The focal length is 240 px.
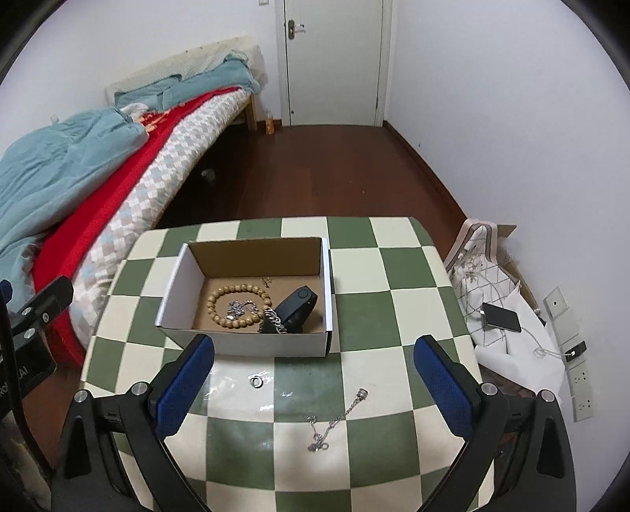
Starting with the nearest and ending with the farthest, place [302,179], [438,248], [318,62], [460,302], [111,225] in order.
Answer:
[111,225]
[460,302]
[438,248]
[302,179]
[318,62]

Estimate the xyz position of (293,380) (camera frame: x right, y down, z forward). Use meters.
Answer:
(-0.023, 0.126, 0.250)

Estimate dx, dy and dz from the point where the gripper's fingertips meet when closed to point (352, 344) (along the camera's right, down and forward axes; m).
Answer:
(0.046, 0.055, 0.148)

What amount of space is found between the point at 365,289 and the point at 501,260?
27.77 inches

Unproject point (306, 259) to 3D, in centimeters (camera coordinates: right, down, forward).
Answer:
(-0.8, -1.1, 31.4)

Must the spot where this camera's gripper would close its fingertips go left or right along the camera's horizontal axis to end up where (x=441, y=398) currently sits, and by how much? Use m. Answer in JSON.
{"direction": "right", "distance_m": 0.049}

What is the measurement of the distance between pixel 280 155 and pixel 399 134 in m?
1.00

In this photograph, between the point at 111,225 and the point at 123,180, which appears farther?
the point at 123,180

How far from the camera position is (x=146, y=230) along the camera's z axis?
1.596 feet

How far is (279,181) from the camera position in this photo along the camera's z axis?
133.2 cm

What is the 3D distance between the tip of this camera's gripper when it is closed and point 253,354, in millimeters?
161

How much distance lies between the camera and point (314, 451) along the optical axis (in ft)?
0.65

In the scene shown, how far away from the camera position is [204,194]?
128.4 centimetres

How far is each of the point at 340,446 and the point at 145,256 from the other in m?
0.43

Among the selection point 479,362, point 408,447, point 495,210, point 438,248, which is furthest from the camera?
point 438,248

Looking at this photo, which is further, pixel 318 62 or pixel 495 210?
pixel 318 62

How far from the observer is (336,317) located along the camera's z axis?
0.988 ft

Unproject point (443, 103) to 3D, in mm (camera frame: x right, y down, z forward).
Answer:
(736, -933, 996)

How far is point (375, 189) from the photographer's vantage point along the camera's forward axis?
128.4 cm

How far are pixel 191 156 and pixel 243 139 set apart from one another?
1.34 m

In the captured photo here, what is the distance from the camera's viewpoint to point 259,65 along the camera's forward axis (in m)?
1.45

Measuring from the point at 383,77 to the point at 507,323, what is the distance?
213.8 cm

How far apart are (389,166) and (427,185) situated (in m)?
0.29

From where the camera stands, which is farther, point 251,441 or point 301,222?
point 301,222

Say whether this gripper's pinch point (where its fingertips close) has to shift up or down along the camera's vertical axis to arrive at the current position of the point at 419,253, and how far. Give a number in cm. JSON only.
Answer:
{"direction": "up", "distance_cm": 6.0}

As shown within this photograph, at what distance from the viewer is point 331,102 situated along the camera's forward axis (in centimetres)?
181.7

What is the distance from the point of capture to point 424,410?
0.22 meters
